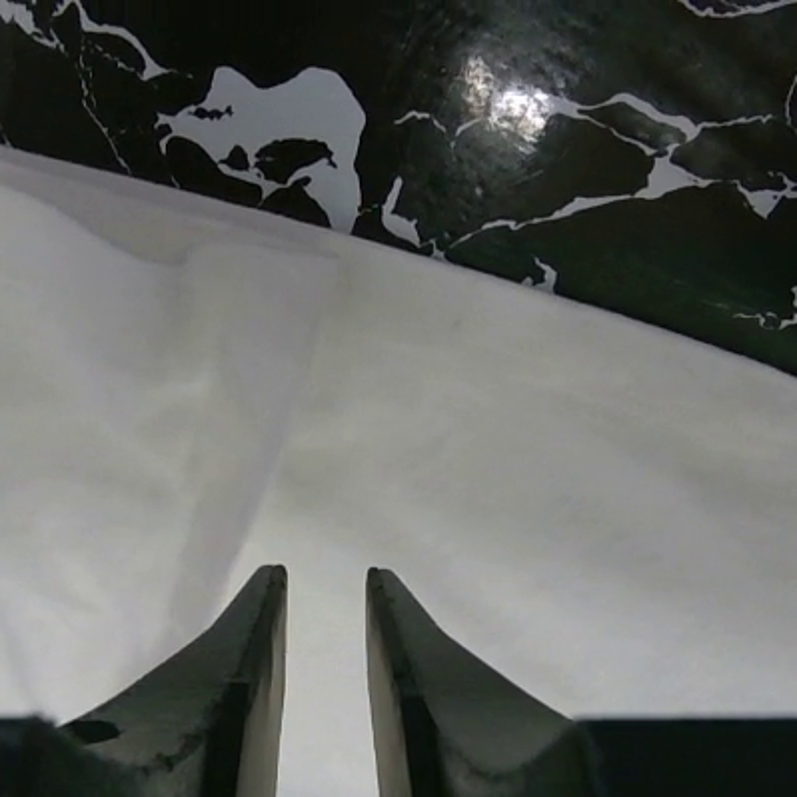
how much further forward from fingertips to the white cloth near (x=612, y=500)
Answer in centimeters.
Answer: 4.0
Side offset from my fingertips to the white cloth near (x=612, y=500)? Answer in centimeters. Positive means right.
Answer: 7.0
